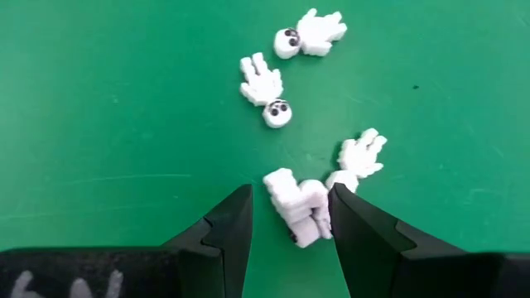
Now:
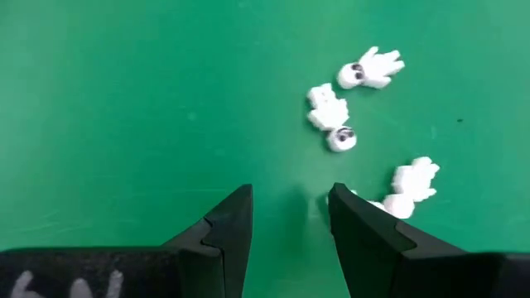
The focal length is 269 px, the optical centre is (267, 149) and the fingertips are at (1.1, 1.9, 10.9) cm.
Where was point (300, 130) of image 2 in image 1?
[237, 106]
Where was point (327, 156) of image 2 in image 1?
[265, 133]
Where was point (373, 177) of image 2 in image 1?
[318, 153]
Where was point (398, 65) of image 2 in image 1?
[341, 28]
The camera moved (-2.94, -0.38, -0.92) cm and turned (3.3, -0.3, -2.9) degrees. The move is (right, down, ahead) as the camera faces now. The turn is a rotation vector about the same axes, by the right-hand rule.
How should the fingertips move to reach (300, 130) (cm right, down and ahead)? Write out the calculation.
Same point in image 1: (237, 106)
Lens distortion: small
With the camera's turn undone = (237, 106) rotated by (-3.3, 0.3, 2.9) degrees = (240, 120)
Parallax in x = 240 - 300 = -60 px
Pixels from centre = 240 - 267 = -27 px
Depth = (focal length * move right - pixels from centre * move ahead) / parallax = (269 * (-2.94) - (-27) * (-0.92)) / (-60) = (-790.86 - 24.84) / (-60) = -815.7 / (-60) = 13.6 cm
Right of the camera = (x - centre x) * depth / focal length = (300 - 267) * 13.6 / 269 = 1.7 cm
Down from the camera = (y - centre y) * depth / focal length = (130 - 149) * 13.6 / 269 = -1.0 cm
Offset = (right, down, depth) - fingertips = (1.7, -1.0, 13.6) - (1.1, 1.9, 10.9) = (0.6, -2.9, 2.7) cm
Between the fingers? no
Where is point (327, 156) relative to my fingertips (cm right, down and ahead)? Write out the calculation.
Same point in image 1: (265, 133)
Lens distortion: small
With the camera's turn undone = (265, 133) rotated by (-3.3, 0.3, 2.9) degrees = (267, 148)
Parallax in x = 267 - 327 = -60 px
Pixels from centre = 267 - 267 = 0 px
Depth = (focal length * move right - pixels from centre * move ahead) / parallax = (269 * (-2.94) - 0 * (-0.92)) / (-60) = (-790.86 - 0) / (-60) = -790.86 / (-60) = 13.2 cm
Right of the camera = (x - centre x) * depth / focal length = (327 - 267) * 13.2 / 269 = 2.9 cm
Down from the camera = (y - centre y) * depth / focal length = (156 - 149) * 13.2 / 269 = 0.3 cm
Offset = (right, down, depth) - fingertips = (2.9, 0.3, 13.2) - (1.1, 1.9, 10.9) = (1.8, -1.6, 2.3) cm
Between the fingers? no
